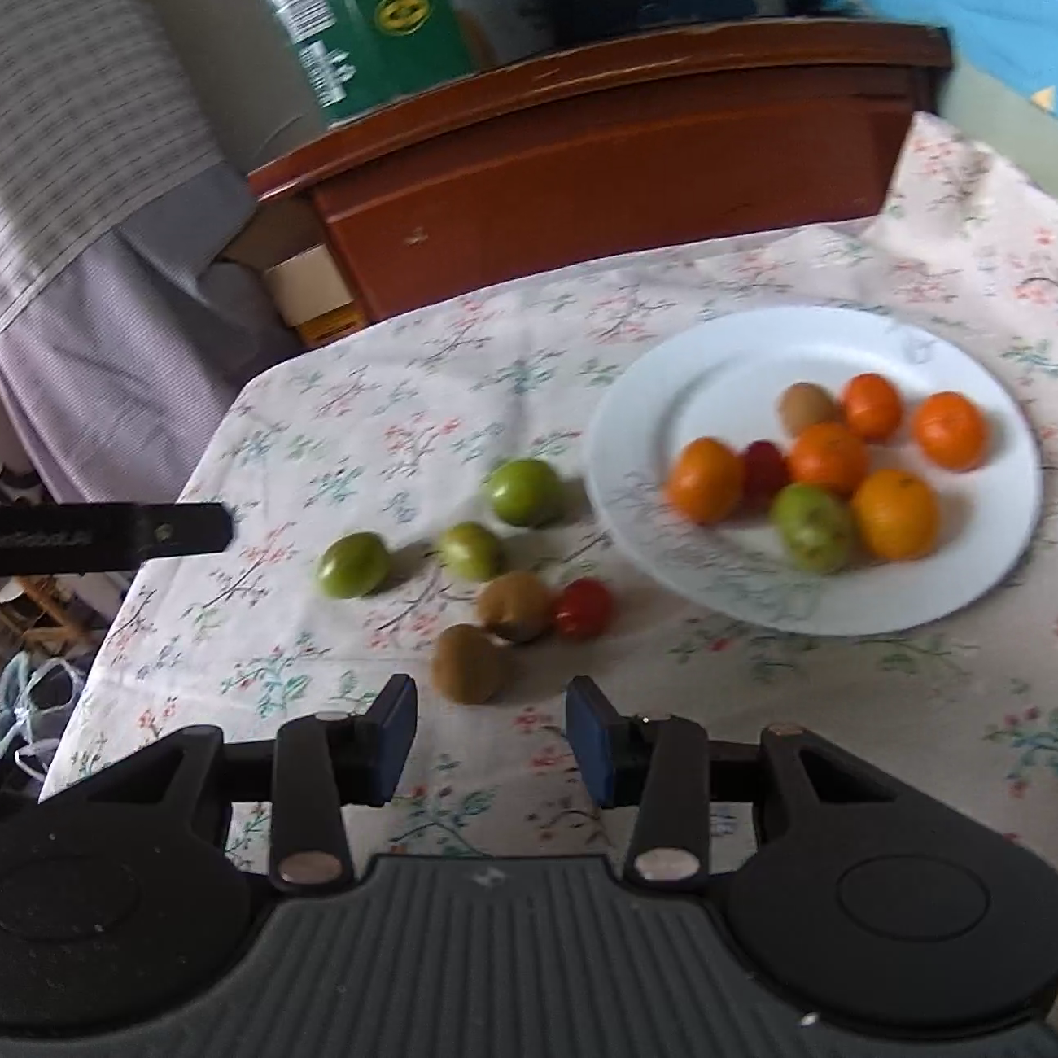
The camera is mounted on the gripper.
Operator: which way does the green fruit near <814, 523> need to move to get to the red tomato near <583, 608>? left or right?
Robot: Left.
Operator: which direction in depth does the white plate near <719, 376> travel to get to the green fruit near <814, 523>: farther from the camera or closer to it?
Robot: Closer.
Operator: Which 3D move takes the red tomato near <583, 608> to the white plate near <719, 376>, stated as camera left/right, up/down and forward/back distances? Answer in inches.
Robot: Right: 3.3 in, up: 4.2 in, forward: 2.7 in.
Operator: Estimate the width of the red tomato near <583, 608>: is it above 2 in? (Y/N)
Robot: N.
